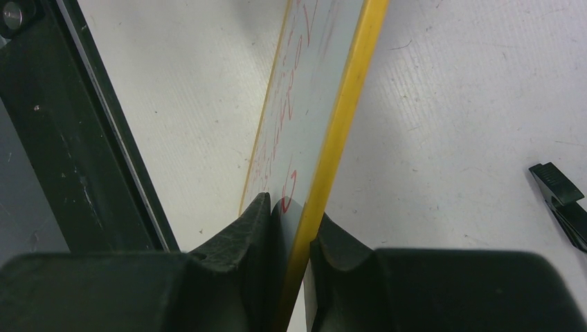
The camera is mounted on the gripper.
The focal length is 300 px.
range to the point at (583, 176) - 22.4 cm
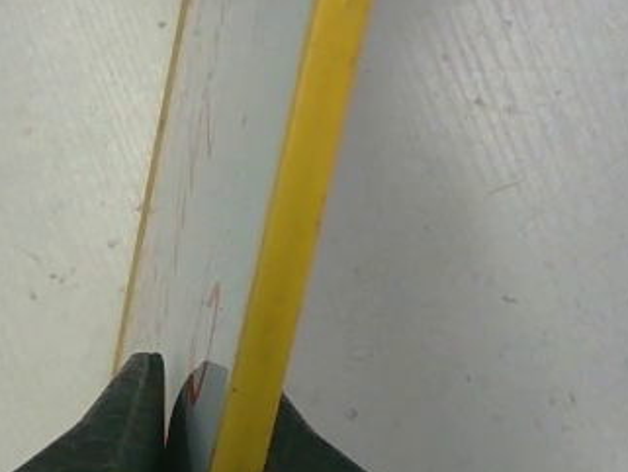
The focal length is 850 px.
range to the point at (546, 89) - 27.4 cm
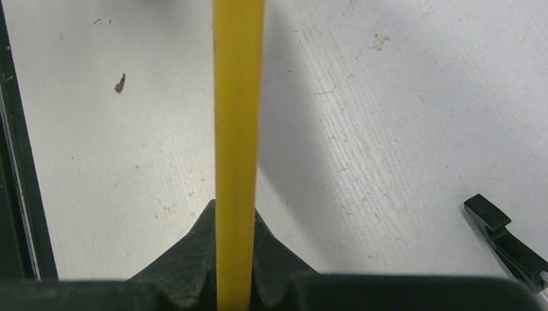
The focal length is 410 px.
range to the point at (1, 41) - 44.0 cm
